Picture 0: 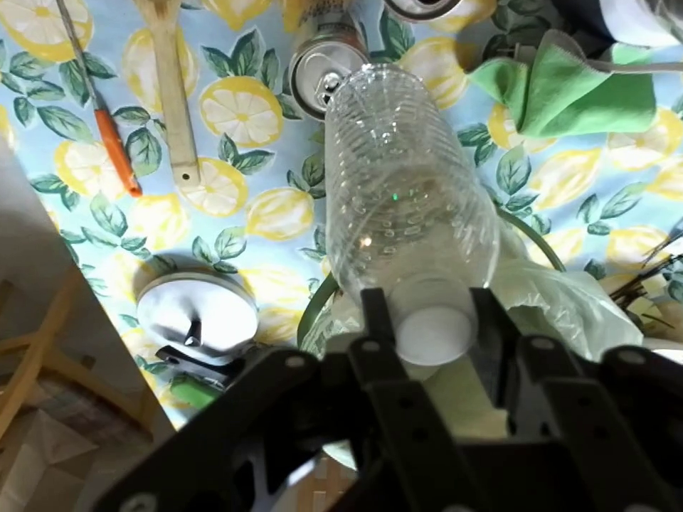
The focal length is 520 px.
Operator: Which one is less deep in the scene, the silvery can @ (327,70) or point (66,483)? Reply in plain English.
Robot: The silvery can @ (327,70) is in front.
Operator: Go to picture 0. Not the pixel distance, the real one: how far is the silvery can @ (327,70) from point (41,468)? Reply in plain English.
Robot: Roughly 58.7 inches in a straight line.
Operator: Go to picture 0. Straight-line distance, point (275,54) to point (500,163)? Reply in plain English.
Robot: It comes to 10.2 inches.
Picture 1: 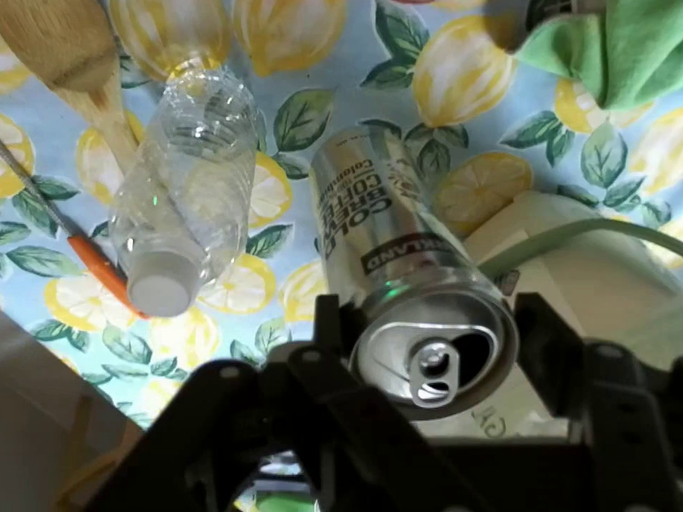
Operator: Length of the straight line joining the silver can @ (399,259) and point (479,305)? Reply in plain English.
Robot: About 1.1 inches.
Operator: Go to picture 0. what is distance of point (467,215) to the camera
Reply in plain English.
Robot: It's 7.3 inches away.
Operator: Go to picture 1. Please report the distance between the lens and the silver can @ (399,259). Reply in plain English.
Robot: About 6.4 inches from the camera.
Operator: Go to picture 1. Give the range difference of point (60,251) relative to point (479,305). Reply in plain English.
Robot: That's about 10.7 inches.
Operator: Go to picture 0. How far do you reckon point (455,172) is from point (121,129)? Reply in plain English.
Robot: About 17.0 inches, straight-line.
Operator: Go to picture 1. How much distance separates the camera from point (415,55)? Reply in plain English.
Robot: 14.0 inches from the camera.
